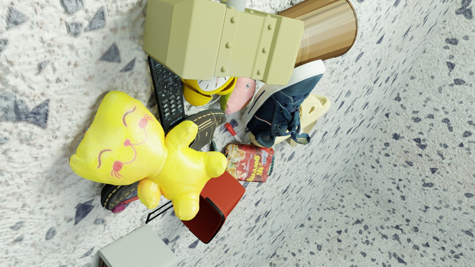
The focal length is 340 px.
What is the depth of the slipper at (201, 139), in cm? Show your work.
Edge pixels: (100, 201), (222, 111)
Real size across the view ≈ 26.5 cm
Size in the image = sqrt((222 - 100)^2 + (201 - 111)^2) = 152 px
Distance from the camera = focal length * real size / size in the image = 340 * 26.5 / 152 = 59.3 cm
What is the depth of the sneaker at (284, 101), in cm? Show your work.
Edge pixels: (307, 63), (307, 144)
Real size across the view ≈ 16.4 cm
Size in the image = 144 - 63 = 81 px
Distance from the camera = focal length * real size / size in the image = 340 * 16.4 / 81 = 68.8 cm
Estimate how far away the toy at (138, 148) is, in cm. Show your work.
Edge pixels: (96, 112), (223, 173)
Real size across the view ≈ 20.2 cm
Size in the image = sqrt((223 - 96)^2 + (173 - 112)^2) = 141 px
Distance from the camera = focal length * real size / size in the image = 340 * 20.2 / 141 = 48.7 cm
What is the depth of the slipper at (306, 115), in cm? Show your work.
Edge pixels: (255, 145), (329, 99)
Real size across the view ≈ 22.5 cm
Size in the image = sqrt((329 - 255)^2 + (145 - 99)^2) = 87 px
Distance from the camera = focal length * real size / size in the image = 340 * 22.5 / 87 = 87.9 cm
